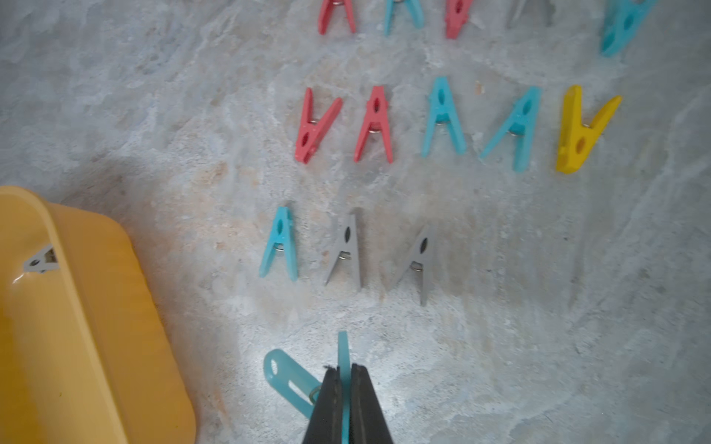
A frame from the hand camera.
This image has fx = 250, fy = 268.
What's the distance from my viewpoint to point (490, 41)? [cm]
19.1
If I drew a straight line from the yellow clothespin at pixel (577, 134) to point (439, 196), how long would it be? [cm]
9.5
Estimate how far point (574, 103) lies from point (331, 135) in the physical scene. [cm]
17.2
